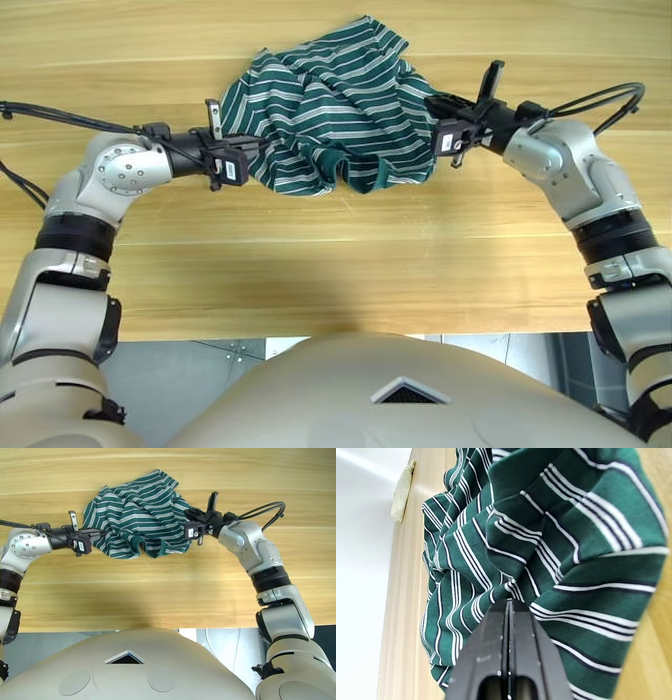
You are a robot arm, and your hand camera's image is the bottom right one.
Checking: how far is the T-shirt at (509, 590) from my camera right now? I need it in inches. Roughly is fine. Somewhere near 4 inches.
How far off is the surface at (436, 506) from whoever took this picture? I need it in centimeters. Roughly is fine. The surface at (436, 506) sits about 22 centimeters away.
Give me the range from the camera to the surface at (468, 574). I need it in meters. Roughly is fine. Looks like 0.14 meters.
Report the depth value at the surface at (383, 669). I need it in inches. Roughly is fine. The depth is 19 inches.
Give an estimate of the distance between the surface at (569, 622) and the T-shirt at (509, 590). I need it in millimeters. ~43 millimeters
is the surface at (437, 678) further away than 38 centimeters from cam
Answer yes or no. no
